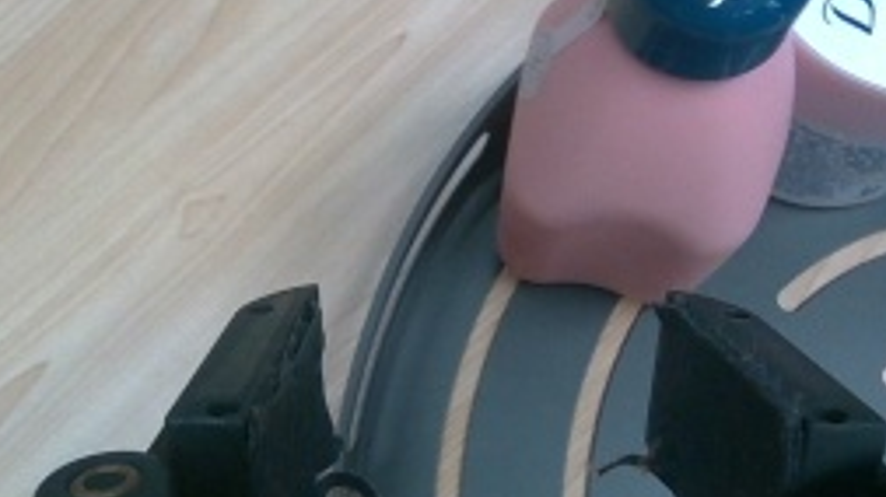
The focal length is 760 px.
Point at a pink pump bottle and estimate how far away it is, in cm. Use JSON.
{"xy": [653, 85], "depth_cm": 15.7}
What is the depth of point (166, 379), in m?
0.259
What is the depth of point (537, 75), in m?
0.183
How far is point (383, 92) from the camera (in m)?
0.282
